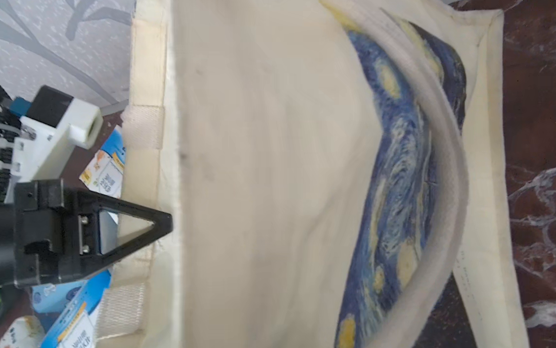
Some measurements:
**How far from the camera would you say the point at (30, 19) is? Roughly is fine. Don't use digits.**
four hundred eighty millimetres

**Work out how far the point at (37, 254) is from the camera's viewpoint. Roughly is fine. Don't use digits.**
two hundred twenty-two millimetres

**What is the direct line distance between the point at (112, 261) and the point at (30, 19)? Roughly is fine. Don't use digits.**
four hundred eighteen millimetres

**How much farther than the point at (541, 327) is the point at (60, 64) from the camera? Roughly is fine. Don't use digits.**
two hundred eighty-six millimetres

**Quick sanity check: the point at (61, 96) more than 400 millimetres out from the camera? Yes or no?**
no

**What distance separates the point at (112, 261) from the camera? Roughly is fine. Don't use digits.**
two hundred fifty-seven millimetres

**how far apart the point at (541, 327) and the point at (61, 96)
Roughly is fine. Don't use digits.**
four hundred forty-six millimetres

**I'd like the distance from the camera to the point at (551, 267). Roughly is fine. Don't use digits.**
two hundred eighty-five millimetres

